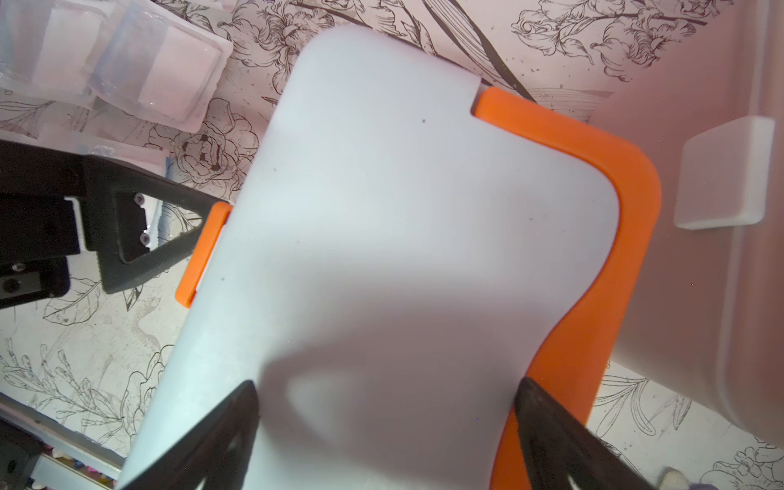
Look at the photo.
What is the remaining forward travel for the fingers to reach the pink kit seen at (699, 255)? 2.4 in
How should I move — left/right, up/down — so the gripper aims at the pink kit seen at (699, 255)? Right 6.2 in, up 0.8 in
